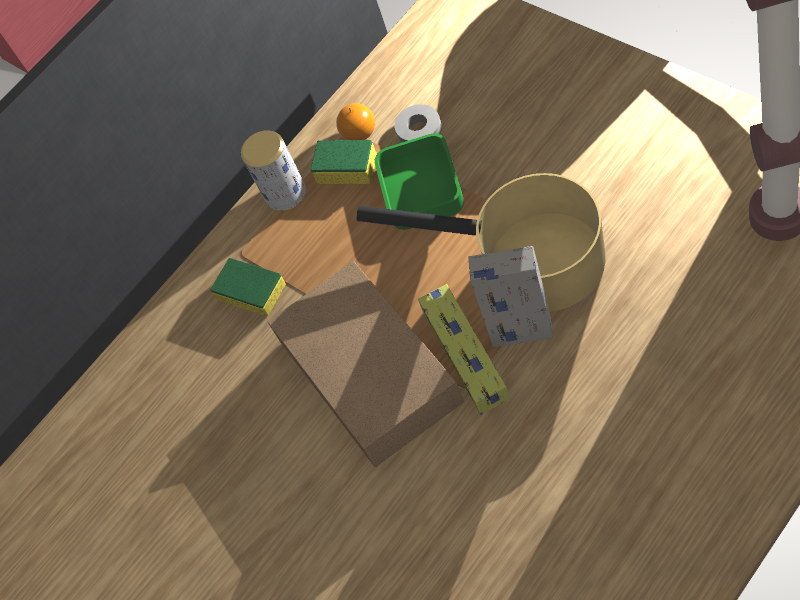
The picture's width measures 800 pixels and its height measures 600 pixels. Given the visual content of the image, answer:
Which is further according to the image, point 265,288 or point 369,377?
point 265,288

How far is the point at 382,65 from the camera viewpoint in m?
2.073

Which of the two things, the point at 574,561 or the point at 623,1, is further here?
the point at 623,1

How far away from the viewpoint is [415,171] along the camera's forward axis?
194.3 cm

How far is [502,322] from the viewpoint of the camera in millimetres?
1706

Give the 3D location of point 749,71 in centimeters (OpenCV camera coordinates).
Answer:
(82.5, -53.9, 302.7)

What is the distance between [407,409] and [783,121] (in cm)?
59.3

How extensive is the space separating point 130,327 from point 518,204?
0.606m

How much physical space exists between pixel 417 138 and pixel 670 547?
726 millimetres

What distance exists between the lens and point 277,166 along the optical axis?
1877 mm

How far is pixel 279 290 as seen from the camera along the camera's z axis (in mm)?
1882

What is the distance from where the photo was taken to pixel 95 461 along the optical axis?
1.815m

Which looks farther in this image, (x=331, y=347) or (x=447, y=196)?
(x=447, y=196)

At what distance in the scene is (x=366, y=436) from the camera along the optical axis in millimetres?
1666

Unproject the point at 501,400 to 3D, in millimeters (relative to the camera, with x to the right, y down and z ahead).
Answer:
(135, 134, 1708)

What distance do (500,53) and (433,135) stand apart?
0.667 ft

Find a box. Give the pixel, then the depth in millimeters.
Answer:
[366,363], 1722 millimeters

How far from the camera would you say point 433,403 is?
1.683m
